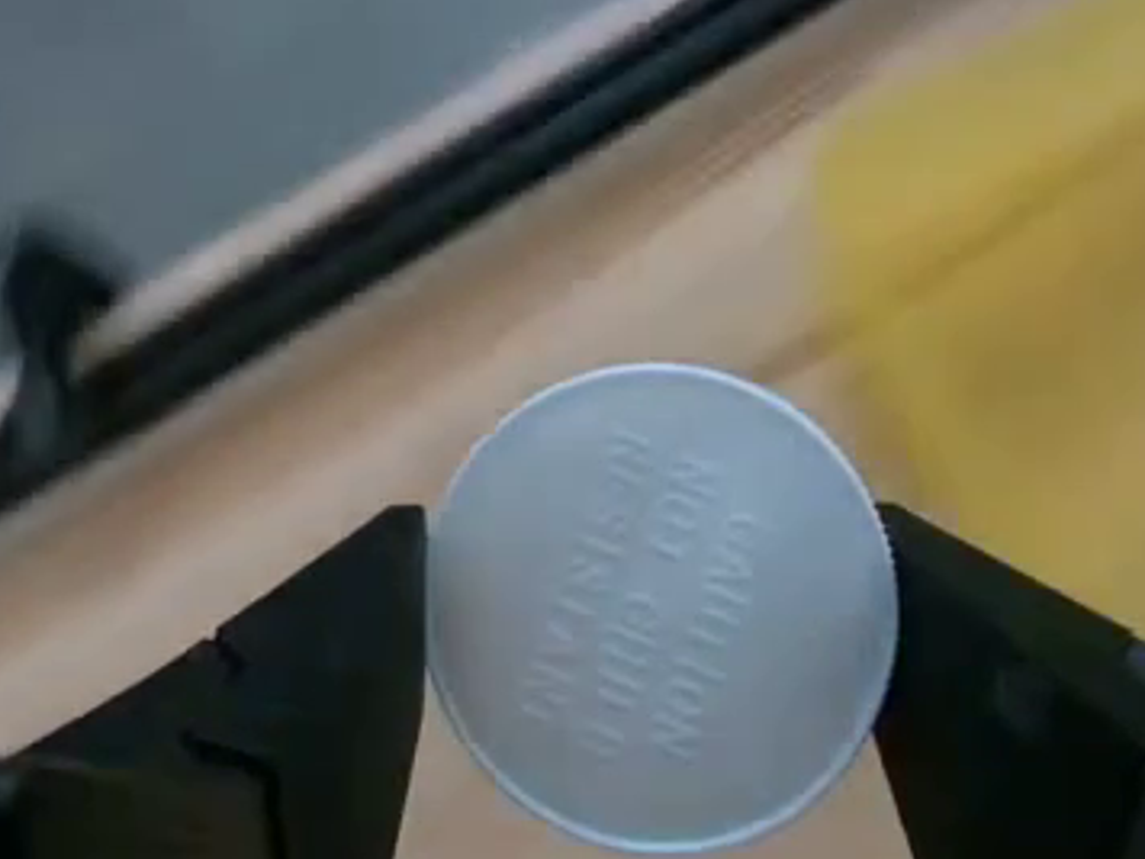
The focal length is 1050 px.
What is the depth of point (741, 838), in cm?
9.2
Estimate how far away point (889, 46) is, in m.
0.34
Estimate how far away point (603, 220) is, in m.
0.34
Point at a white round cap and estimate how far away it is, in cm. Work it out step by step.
Pixel: (657, 564)
Endpoints: (662, 365), (662, 850)
Size in the image = 850 - 365 = 485 px
Actual size: about 4.4 cm
Distance from the camera = focal length * actual size / size in the image = 1050 * 4.4 / 485 = 9.5 cm
